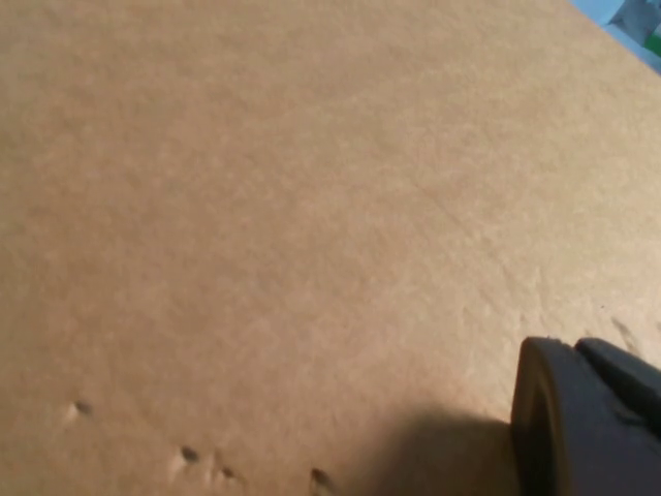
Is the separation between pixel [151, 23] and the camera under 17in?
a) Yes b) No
a
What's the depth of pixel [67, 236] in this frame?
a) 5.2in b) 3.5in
a
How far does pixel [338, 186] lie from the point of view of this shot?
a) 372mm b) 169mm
b
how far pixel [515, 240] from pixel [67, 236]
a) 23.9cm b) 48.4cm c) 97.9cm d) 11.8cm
d
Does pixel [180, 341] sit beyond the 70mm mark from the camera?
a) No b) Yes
b
